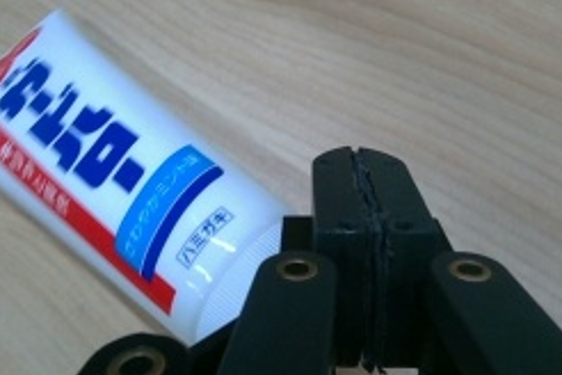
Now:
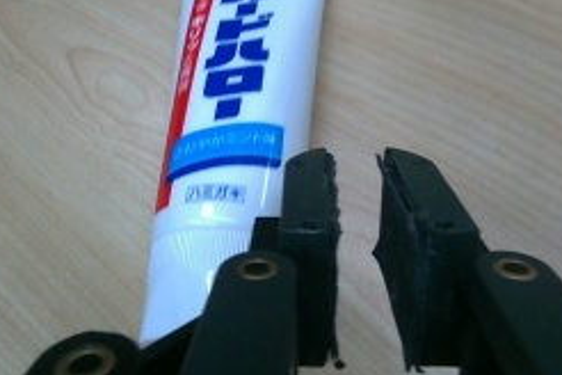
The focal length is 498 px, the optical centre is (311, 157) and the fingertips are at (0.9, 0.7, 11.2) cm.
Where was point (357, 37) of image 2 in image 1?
[288, 89]
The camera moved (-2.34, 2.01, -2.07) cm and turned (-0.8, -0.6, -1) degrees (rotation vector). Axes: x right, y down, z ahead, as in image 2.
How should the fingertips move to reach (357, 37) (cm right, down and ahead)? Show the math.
In image 1: (288, 89)
Lens distortion: small
Without the rotation = (288, 89) rotated by (0.8, 0.6, 1) degrees = (294, 82)
Disparity in x = 294 - 357 = -63 px
Pixels from centre = 294 - 311 = -17 px
Depth = (focal length · move right - pixels from centre · move ahead) / disparity = (498 · (-2.34) - (-17) · (-2.07)) / (-63) = (-1165.32 - 35.19) / (-63) = -1200.51 / (-63) = 19.1 cm
Right of the camera = (x - centre x) · depth / focal length = (357 - 311) · 19.1 / 498 = 1.8 cm
Down from the camera = (y - centre y) · depth / focal length = (37 - 157) · 19.1 / 498 = -4.6 cm
From the fingertips = (right, down, depth) - fingertips = (1.8, -4.6, 19.1) - (0.9, 0.7, 11.2) = (0.9, -5.3, 7.9) cm
Would the fingertips close on that exact spot? no
